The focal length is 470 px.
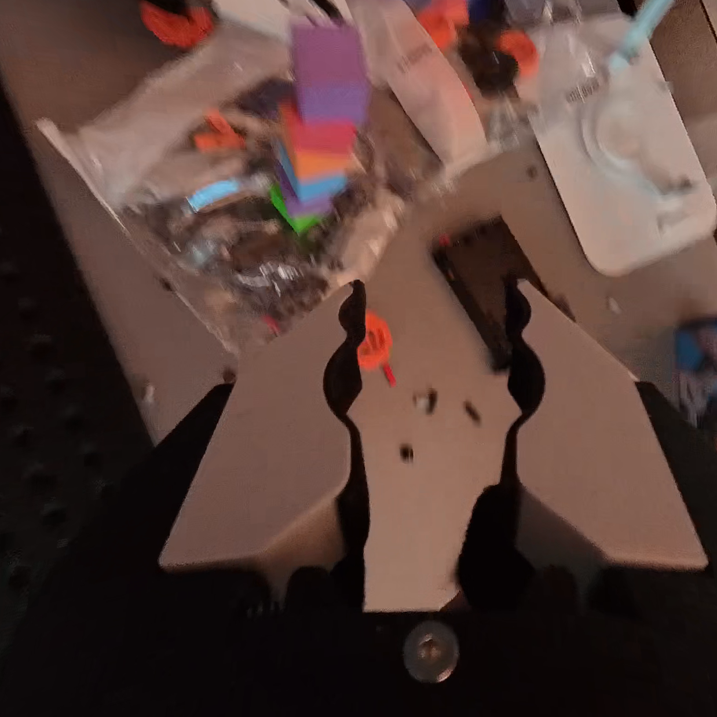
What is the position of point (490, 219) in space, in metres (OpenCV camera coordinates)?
(0.100, -0.105, 0.328)

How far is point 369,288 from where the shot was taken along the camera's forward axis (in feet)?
1.10

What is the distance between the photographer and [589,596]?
0.207 feet

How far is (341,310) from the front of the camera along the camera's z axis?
0.12 metres

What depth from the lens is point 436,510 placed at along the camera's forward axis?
0.33 meters

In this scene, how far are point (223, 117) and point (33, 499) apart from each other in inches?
9.42

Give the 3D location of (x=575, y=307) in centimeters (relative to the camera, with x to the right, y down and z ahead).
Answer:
(18.4, -4.4, 36.3)

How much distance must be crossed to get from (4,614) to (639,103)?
0.57 meters

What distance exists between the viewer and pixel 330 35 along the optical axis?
166 mm

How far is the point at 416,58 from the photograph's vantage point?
0.32 meters

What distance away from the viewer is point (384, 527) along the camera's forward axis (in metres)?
0.33

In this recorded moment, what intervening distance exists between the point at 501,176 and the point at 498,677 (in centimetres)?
37.6

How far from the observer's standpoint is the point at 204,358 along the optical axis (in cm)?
31.6

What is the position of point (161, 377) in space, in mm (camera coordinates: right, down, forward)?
(-115, 10, 311)

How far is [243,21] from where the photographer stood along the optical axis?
0.23 m

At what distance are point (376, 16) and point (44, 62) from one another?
0.21 meters
